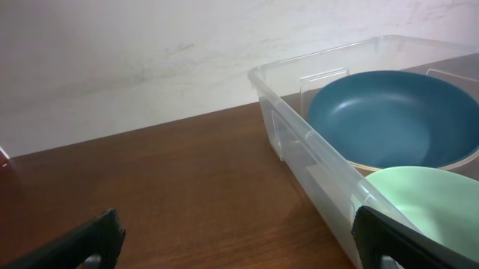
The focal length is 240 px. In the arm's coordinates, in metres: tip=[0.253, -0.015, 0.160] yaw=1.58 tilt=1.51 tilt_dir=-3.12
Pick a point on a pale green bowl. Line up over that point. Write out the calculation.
Pale green bowl: pixel (431, 193)
Going straight down, the gripper lands: below the picture
Gap right in the picture ≈ 0.167 m
Gap up in the picture ≈ 0.109 m
Picture right, in the arm's axes = (cos(yaw), sin(yaw)) = (cos(1.58), sin(1.58)) = (-0.009, 1.000)
Picture up, in the arm's axes = (-sin(yaw), cos(yaw)) = (-1.000, -0.009)
Move = gap right * picture right + gap up * picture up = 0.167 * (-0.009, 1.000) + 0.109 * (-1.000, -0.009) = (-0.111, 0.166) m
New position = tip + move = (0.253, -0.015) + (-0.111, 0.166) = (0.142, 0.151) m
Length of the move = sqrt((-0.111)^2 + 0.166^2) = 0.200 m
Lined up before the move (within 0.02 m)? 0.200 >= 0.02, so no
